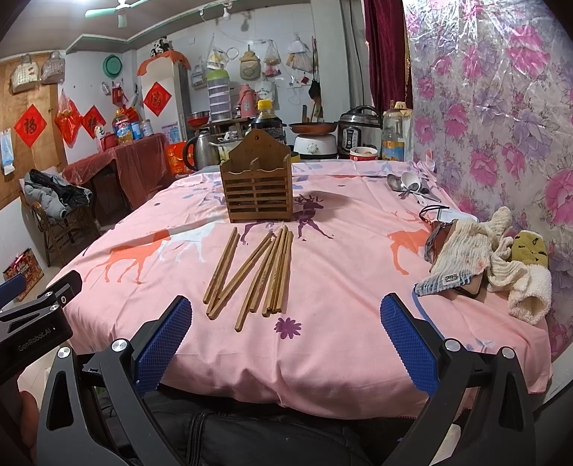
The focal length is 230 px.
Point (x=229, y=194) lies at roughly 48.9 cm from the camera.
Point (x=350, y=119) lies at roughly 102.5 cm from the camera.
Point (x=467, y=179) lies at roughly 47.7 cm from the camera.
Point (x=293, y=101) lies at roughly 234.9 cm from the camera.
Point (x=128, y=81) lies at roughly 211.2 cm from the camera.
